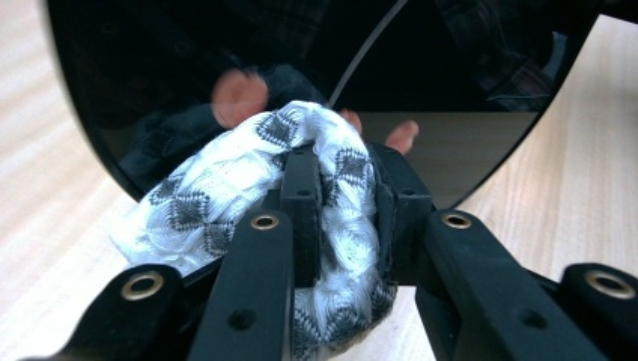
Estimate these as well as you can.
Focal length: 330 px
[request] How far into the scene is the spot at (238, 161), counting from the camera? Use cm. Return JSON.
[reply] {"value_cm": 9.3}
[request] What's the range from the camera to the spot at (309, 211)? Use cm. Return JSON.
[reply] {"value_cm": 7.7}
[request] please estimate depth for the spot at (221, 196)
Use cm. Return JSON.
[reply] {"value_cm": 8.9}
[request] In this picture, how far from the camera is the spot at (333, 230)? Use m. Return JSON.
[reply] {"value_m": 0.089}
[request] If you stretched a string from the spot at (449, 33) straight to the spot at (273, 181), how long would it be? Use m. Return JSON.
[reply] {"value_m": 0.091}
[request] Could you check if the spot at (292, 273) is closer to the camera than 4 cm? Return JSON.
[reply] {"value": false}
